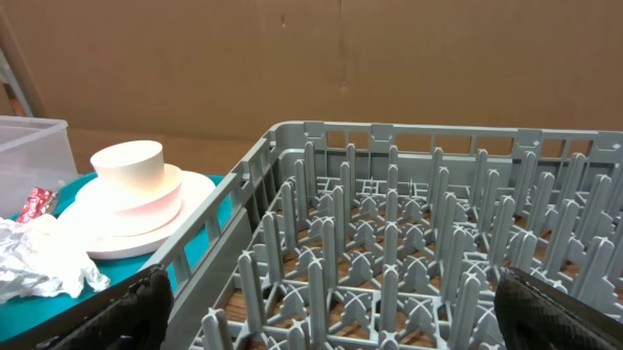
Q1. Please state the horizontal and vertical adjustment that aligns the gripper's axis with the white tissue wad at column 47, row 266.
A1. left by 277 millimeters; down by 158 millimeters

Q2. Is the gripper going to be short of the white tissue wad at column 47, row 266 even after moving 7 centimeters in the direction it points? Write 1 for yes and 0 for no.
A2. 1

